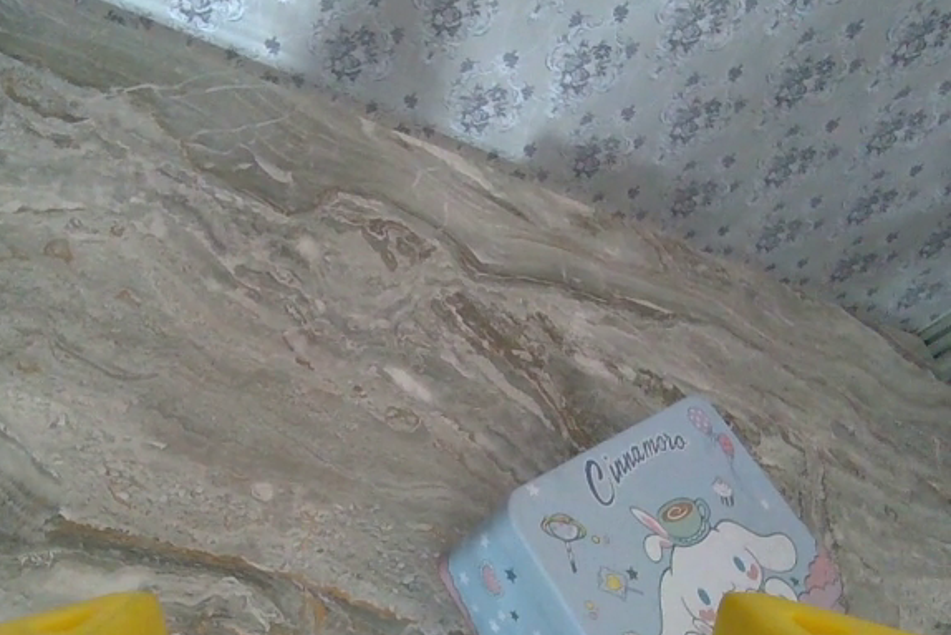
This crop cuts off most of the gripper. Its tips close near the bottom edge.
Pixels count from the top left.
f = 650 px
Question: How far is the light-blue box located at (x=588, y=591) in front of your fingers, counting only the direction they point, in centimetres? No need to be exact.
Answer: approximately 14cm

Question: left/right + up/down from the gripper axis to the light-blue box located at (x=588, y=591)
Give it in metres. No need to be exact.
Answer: 0.07m to the right, 0.12m down

